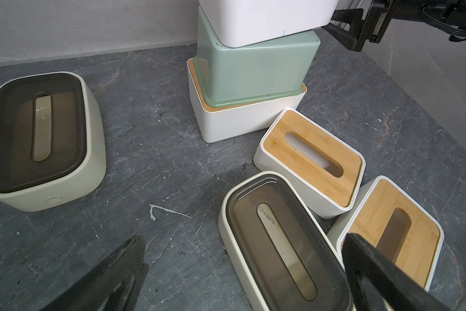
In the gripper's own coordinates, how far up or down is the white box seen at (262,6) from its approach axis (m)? 0.105 meters up
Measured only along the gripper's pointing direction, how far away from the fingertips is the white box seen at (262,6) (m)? 0.212 meters
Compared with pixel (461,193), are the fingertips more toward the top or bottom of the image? bottom
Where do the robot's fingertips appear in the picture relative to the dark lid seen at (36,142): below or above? below
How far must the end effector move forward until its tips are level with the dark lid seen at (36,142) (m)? 0.186 meters
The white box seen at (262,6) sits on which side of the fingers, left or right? right
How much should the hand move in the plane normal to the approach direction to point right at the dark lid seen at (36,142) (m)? 0.291 meters left, 0.050 meters down
